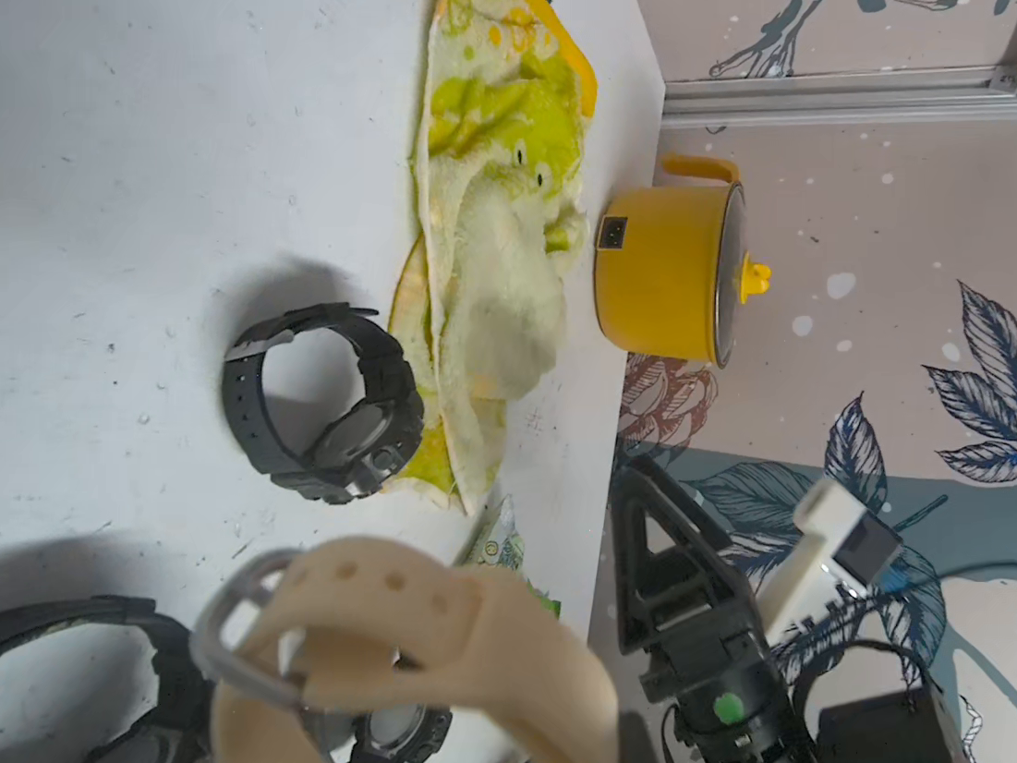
the watch @ column 363, row 449 est. width: 0.074 meters
